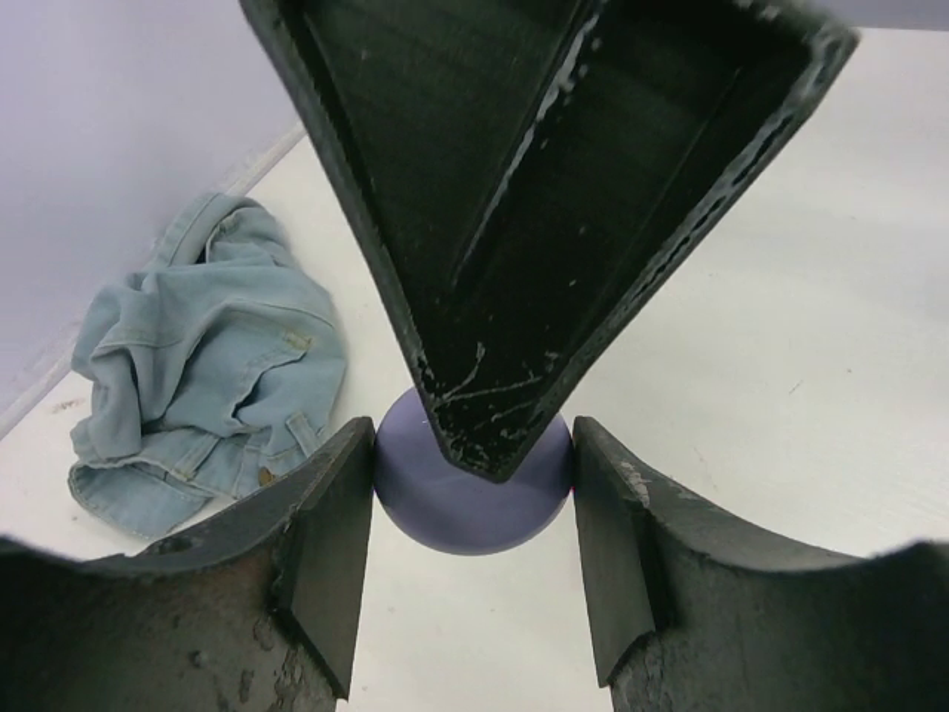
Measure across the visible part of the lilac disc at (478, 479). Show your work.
Actual size ≈ 4.5 cm
Endpoints: (377, 461), (567, 496)
Size in the image = √((567 - 377)² + (496 - 461)²) = 193 px
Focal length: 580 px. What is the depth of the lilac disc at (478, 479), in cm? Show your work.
Distance from the camera = focal length × actual size / size in the image = 580 × 4.5 / 193 = 13.5 cm
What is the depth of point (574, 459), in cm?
14.0
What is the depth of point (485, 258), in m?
0.08
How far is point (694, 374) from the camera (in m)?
0.38
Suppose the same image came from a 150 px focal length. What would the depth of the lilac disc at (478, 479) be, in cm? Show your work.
Distance from the camera = focal length × actual size / size in the image = 150 × 4.5 / 193 = 3.5 cm
